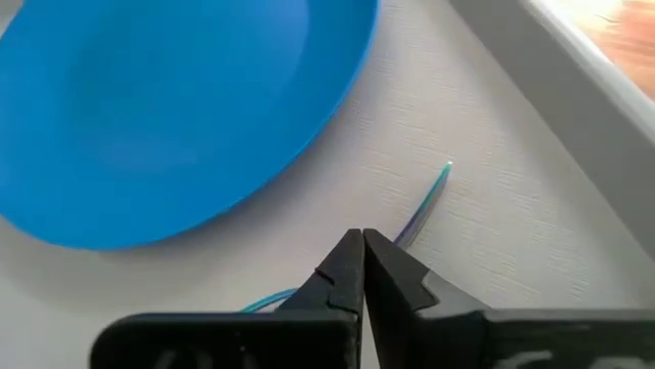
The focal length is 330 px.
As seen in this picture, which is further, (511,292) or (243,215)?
(243,215)

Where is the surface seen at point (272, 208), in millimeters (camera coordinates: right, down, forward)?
(-28, 11, 152)

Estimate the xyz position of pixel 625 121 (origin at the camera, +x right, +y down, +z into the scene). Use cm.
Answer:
(9.2, -2.0, 10.5)

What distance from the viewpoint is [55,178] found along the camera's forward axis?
17.6 centimetres

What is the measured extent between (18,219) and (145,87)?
9.1 cm

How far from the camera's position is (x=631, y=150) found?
10.5 cm

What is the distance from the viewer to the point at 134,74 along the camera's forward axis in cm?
19.8

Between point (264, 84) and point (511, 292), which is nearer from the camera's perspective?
point (511, 292)

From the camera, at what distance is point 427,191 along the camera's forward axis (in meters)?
0.136

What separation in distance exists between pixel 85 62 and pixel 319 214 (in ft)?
0.628

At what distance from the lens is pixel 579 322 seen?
3.5cm

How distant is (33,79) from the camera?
0.684 ft

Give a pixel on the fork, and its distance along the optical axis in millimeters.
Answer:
(428,201), 133 millimeters

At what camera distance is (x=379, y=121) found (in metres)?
0.153

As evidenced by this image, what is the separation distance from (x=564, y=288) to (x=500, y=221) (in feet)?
0.096

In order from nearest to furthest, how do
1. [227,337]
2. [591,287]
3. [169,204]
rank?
[227,337] → [591,287] → [169,204]

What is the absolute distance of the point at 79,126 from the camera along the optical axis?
0.193 meters
